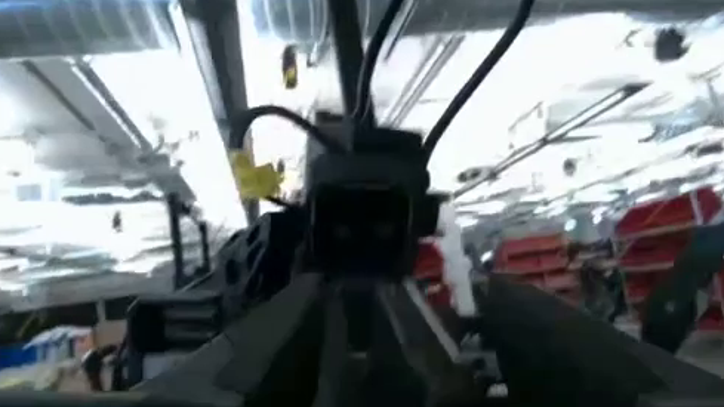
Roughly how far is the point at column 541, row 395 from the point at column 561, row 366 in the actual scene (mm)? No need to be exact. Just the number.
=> 10
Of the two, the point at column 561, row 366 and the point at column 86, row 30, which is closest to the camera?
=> point at column 561, row 366
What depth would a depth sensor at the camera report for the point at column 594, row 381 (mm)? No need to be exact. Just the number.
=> 67
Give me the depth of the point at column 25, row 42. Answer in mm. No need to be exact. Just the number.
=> 2406
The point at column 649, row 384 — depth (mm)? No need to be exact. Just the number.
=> 60
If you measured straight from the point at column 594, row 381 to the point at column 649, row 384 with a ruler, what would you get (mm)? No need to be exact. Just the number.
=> 8
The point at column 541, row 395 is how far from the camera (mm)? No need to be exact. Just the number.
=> 82
